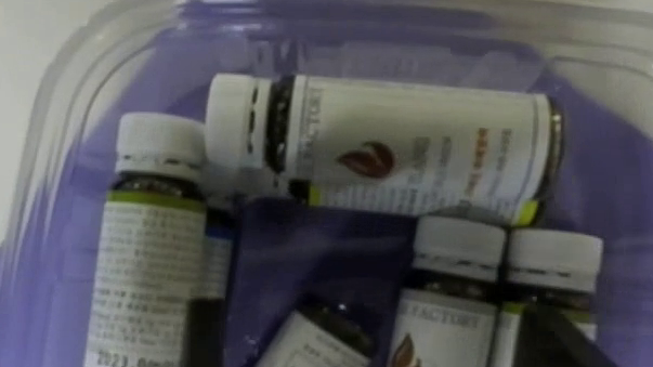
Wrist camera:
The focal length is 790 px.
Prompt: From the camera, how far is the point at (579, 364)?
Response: 5.5 inches, roughly.

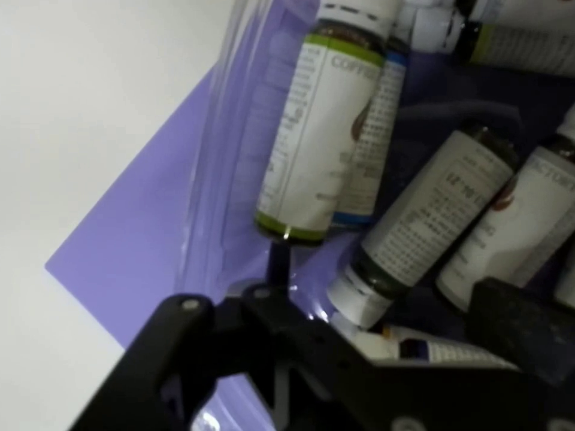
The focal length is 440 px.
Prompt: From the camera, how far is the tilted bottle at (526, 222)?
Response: 5.3 inches, roughly.

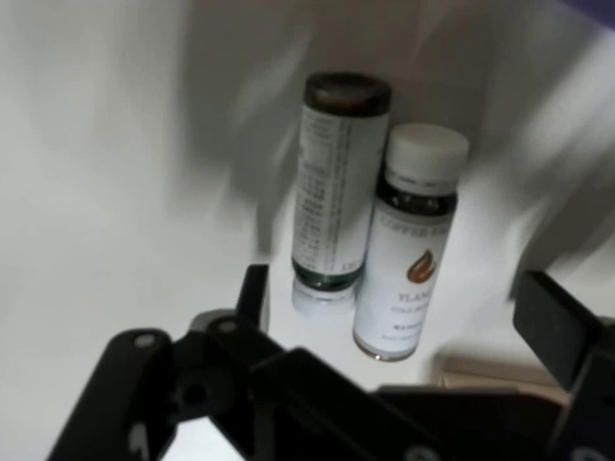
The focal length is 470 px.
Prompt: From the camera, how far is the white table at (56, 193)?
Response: 6.9 inches, roughly.

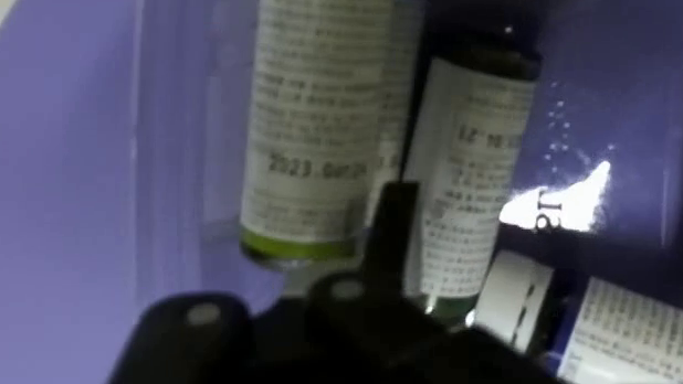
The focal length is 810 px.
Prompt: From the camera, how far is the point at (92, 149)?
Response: 8.1 inches, roughly.

